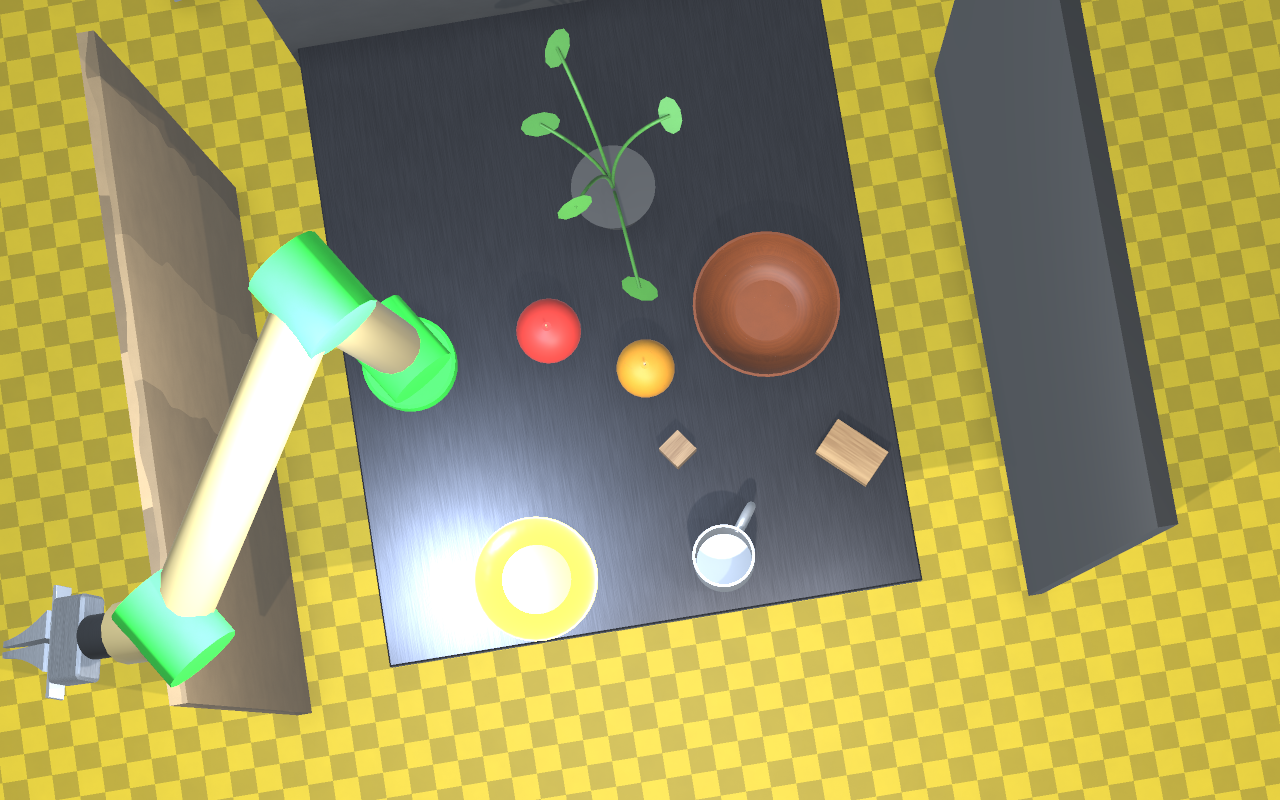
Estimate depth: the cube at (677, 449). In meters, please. 3.16
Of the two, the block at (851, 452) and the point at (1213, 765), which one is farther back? point at (1213, 765)
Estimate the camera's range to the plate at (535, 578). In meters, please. 3.17
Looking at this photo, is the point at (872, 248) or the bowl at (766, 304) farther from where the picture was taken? point at (872, 248)
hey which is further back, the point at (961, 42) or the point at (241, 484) point at (961, 42)
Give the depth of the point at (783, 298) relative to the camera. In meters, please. 3.20
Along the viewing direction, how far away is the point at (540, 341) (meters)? 3.14
